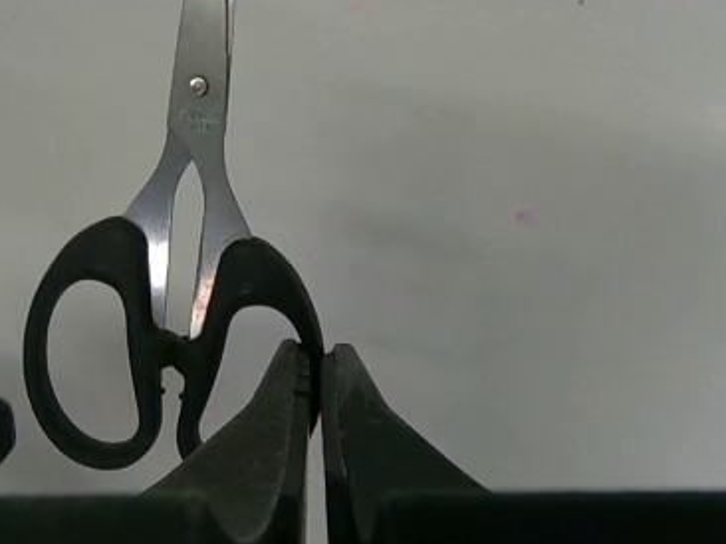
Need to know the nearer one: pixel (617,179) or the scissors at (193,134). I'd say the scissors at (193,134).
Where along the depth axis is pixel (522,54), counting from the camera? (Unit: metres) It's about 0.286 metres away.
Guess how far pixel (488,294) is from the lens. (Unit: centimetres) 30.0 centimetres, roughly.
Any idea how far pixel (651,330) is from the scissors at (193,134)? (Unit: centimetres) Roughly 19.5 centimetres.
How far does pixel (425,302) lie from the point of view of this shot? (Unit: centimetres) Its depth is about 31.1 centimetres.
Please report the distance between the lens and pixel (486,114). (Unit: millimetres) 294 millimetres or so.
